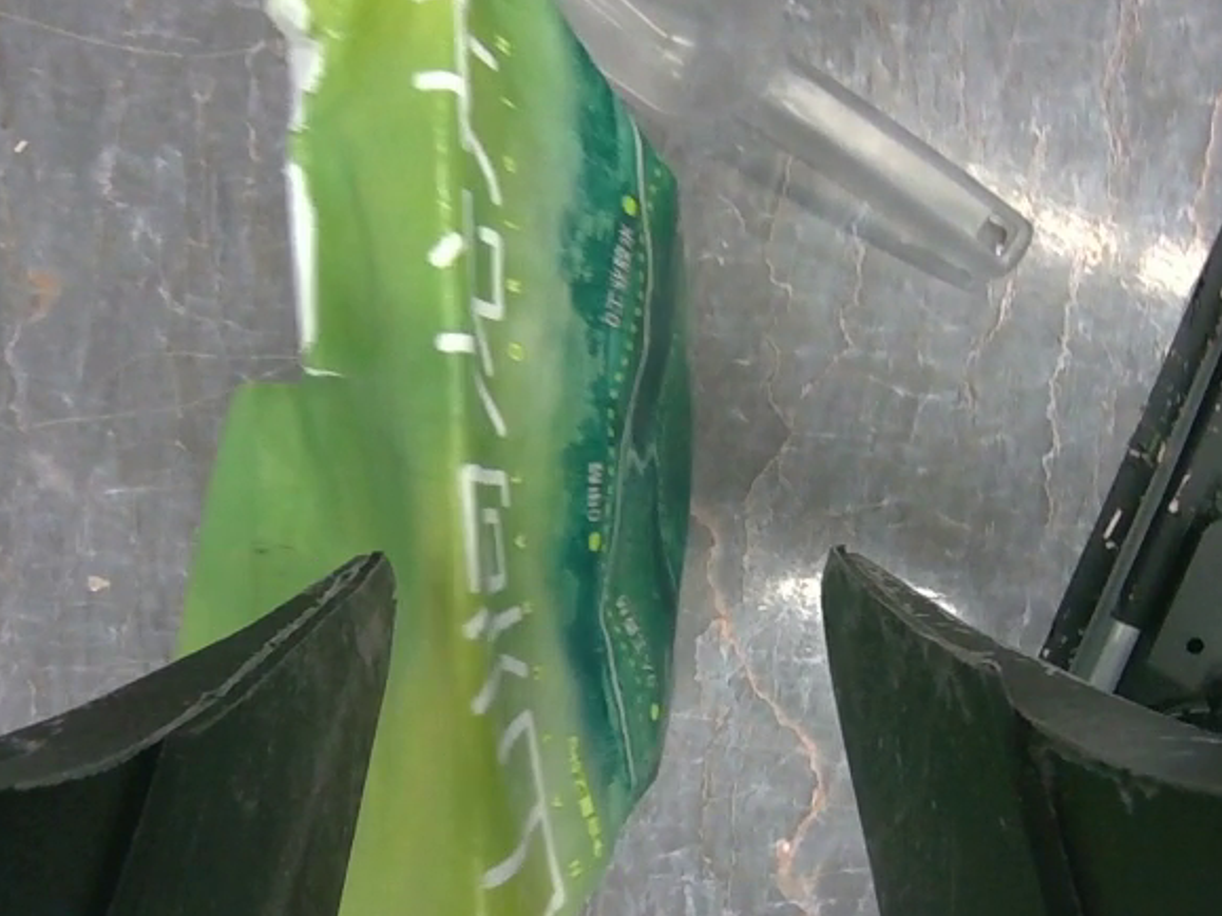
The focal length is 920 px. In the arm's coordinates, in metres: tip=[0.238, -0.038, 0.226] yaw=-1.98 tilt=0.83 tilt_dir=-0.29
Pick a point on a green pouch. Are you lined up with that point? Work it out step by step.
Green pouch: pixel (471, 448)
Going straight down, the gripper lands at: (663, 501)
Error right in the picture ≈ -0.026 m
Error up in the picture ≈ 0.020 m
Picture right, in the arm's axes = (cos(yaw), sin(yaw)) = (cos(-1.98), sin(-1.98)) = (-0.398, -0.917)
Picture up, in the arm's axes = (-sin(yaw), cos(yaw)) = (0.917, -0.398)
Move = error right × picture right + error up × picture up = -0.026 × (-0.398, -0.917) + 0.020 × (0.917, -0.398) = (0.029, 0.016) m
Goal = tip + move = (0.238, -0.038) + (0.029, 0.016) = (0.267, -0.022) m
Length of the move = √(0.029² + 0.016²) = 0.033 m
Lined up (within 0.02 m)? 0.033 ≥ 0.02, so no
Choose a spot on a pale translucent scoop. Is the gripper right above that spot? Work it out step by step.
Pale translucent scoop: pixel (676, 17)
Going straight down, the gripper lands at: (663, 501)
Error right in the picture ≈ -0.003 m
Error up in the picture ≈ 0.178 m
Picture right, in the arm's axes = (cos(yaw), sin(yaw)) = (cos(-1.98), sin(-1.98)) = (-0.398, -0.917)
Picture up, in the arm's axes = (-sin(yaw), cos(yaw)) = (0.917, -0.398)
Move = error right × picture right + error up × picture up = -0.003 × (-0.398, -0.917) + 0.178 × (0.917, -0.398) = (0.164, -0.068) m
Goal = tip + move = (0.238, -0.038) + (0.164, -0.068) = (0.402, -0.106) m
Length of the move = √(0.164² + (-0.068)²) = 0.178 m
Lined up (within 0.02 m)? 0.178 ≥ 0.02, so no
